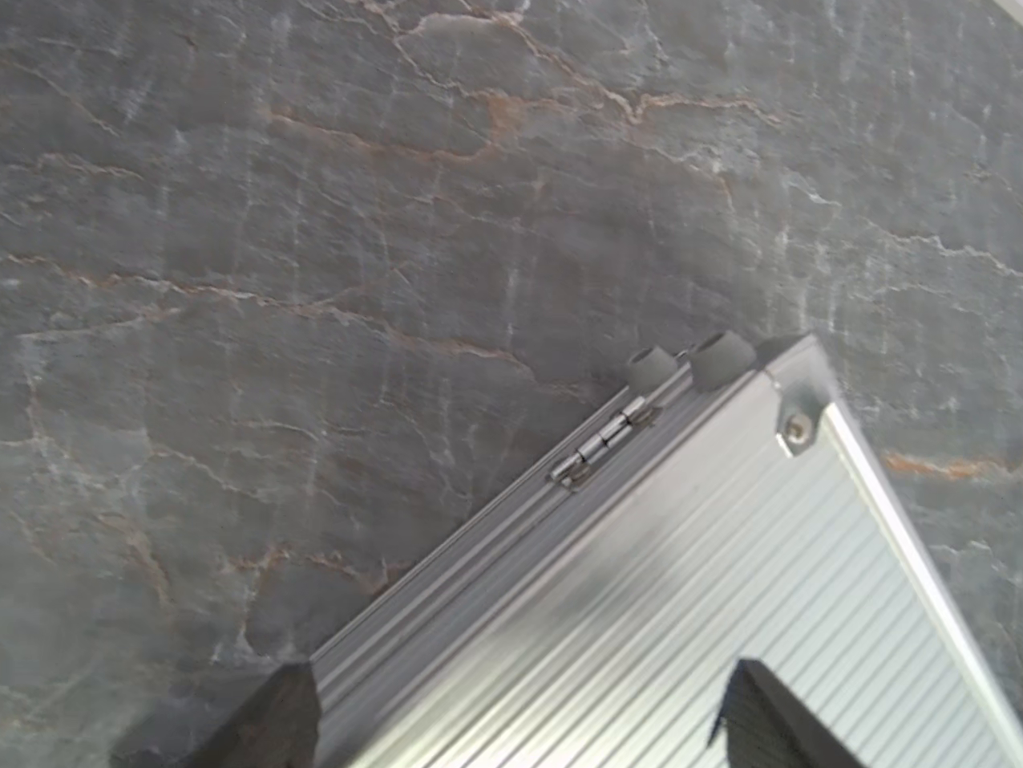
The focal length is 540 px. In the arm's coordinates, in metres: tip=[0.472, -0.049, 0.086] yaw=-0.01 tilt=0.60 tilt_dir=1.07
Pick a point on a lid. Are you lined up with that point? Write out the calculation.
Lid: at (648, 666)
Going straight down, the gripper lands at: (488, 662)
Gap right in the image ≈ 0.037 m
Gap up in the image ≈ -0.006 m
Image right, in the arm's axes = (cos(yaw), sin(yaw)) = (cos(-0.01), sin(-0.01)) = (1.000, -0.010)
Image up, in the arm's axes = (-sin(yaw), cos(yaw)) = (0.010, 1.000)
Move = gap right × image right + gap up × image up = 0.037 × (1.000, -0.010) + (-0.006) × (0.010, 1.000) = (0.037, -0.006) m
New position = tip + move = (0.472, -0.049) + (0.037, -0.006) = (0.509, -0.055) m
Distance to move = √(0.037² + (-0.006)²) = 0.037 m
Lined up (within 0.02 m)? 0.037 ≥ 0.02, so no
